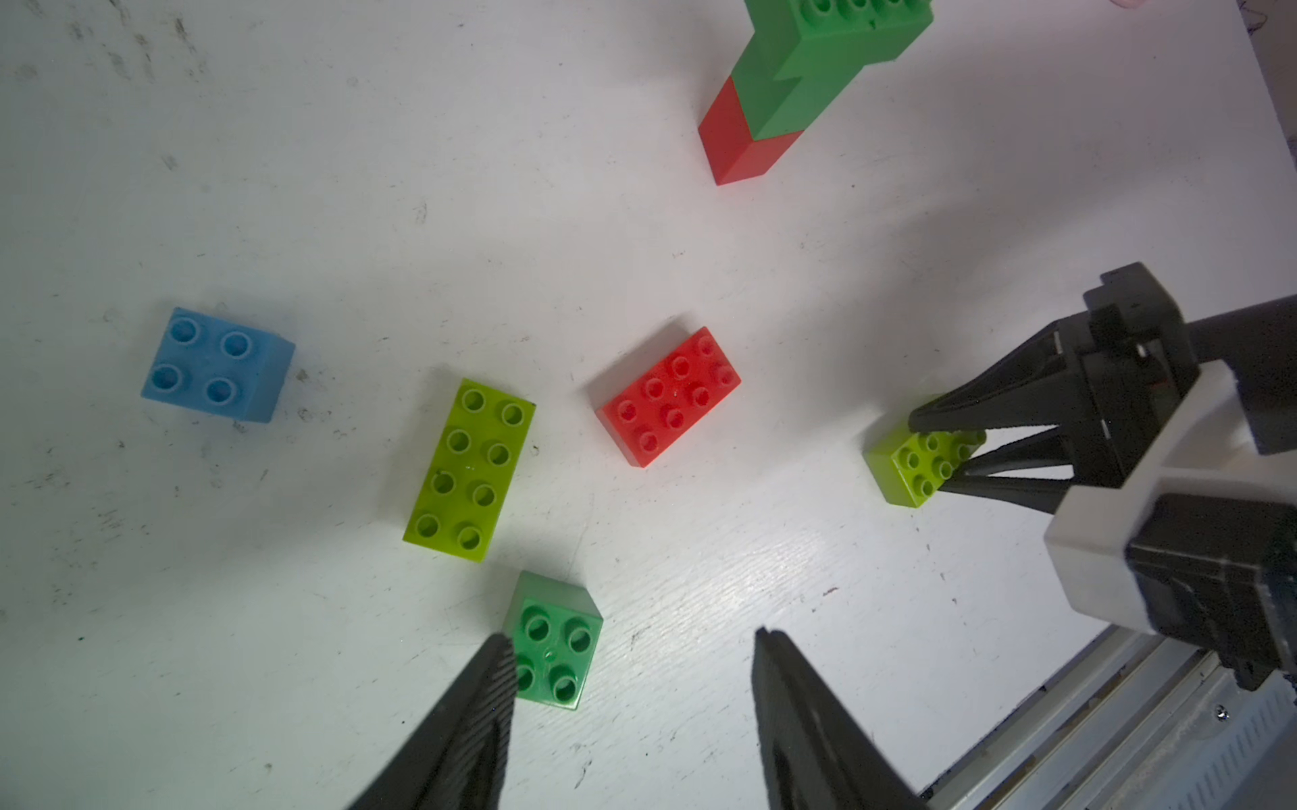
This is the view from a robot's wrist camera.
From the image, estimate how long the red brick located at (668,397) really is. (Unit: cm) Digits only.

6.6

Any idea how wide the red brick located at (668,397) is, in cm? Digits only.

3.2

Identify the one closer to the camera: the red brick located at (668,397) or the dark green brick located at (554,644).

dark green brick

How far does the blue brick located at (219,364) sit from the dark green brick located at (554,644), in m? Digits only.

0.152

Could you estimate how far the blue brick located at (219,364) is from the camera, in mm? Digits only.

161

